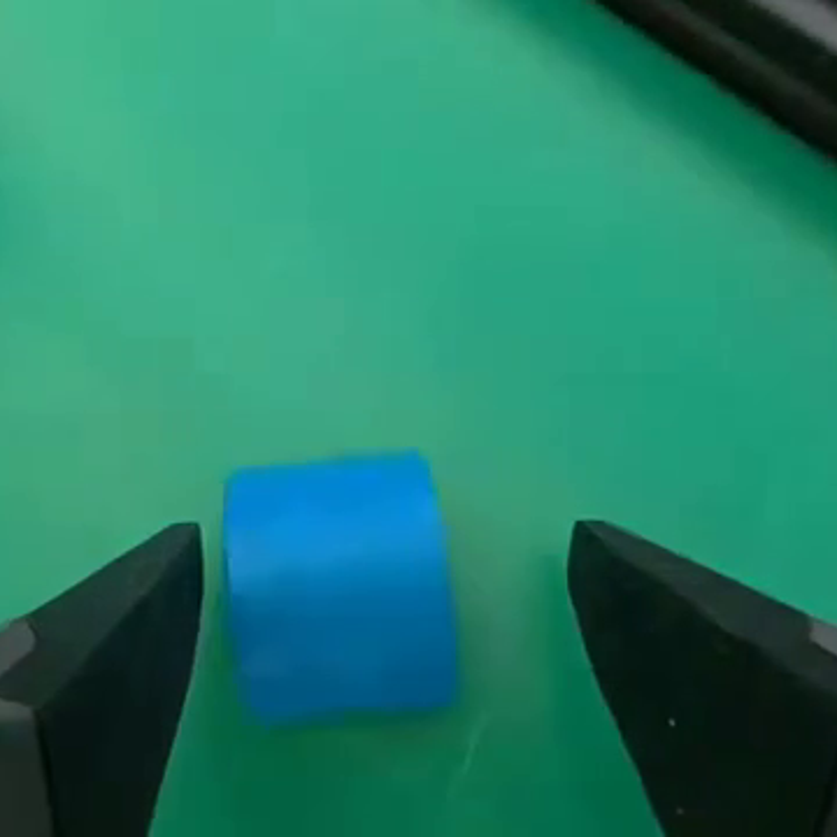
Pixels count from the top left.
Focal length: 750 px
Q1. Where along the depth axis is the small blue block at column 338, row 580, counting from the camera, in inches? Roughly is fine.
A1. Looks like 4in.

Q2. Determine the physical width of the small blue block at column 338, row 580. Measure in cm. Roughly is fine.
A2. Roughly 3cm.

